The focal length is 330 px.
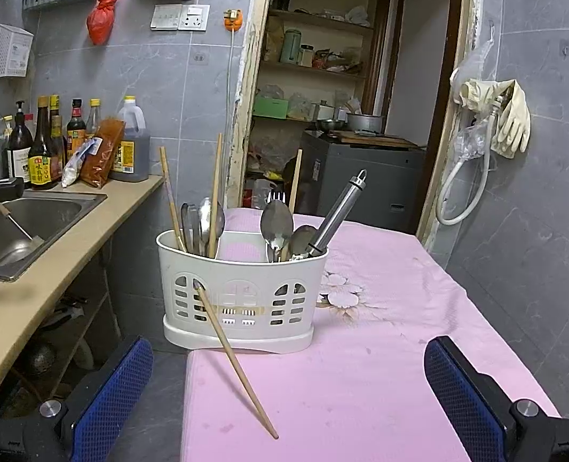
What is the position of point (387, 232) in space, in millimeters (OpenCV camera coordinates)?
(259, 2, 803)

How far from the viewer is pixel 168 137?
0.931 meters

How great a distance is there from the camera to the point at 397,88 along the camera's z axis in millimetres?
1802

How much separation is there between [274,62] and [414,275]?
6.138 feet

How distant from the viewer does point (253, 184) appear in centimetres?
196.9

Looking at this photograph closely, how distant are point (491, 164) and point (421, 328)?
0.759 m

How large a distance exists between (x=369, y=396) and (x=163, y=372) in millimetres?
1051

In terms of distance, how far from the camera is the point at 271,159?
7.039 ft

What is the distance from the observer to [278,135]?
2202 millimetres

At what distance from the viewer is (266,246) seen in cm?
38.8

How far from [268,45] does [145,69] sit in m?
1.370

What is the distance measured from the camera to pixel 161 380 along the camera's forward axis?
3.575 feet

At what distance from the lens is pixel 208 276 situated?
12.74 inches

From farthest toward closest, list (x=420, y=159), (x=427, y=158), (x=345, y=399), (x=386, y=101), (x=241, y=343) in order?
(x=386, y=101) → (x=420, y=159) → (x=427, y=158) → (x=241, y=343) → (x=345, y=399)

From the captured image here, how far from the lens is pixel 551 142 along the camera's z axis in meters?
0.665

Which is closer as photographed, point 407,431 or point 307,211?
point 407,431

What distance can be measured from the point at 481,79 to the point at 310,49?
57.36 inches

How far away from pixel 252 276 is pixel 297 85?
6.905ft

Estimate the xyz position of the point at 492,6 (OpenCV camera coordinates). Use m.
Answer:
(0.731, -0.814, 0.787)

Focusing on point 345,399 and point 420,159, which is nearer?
point 345,399

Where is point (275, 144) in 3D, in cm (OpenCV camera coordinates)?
(-6.4, -59.1, 219.4)

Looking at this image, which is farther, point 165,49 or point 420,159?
point 420,159

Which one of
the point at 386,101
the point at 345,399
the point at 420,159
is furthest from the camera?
the point at 386,101
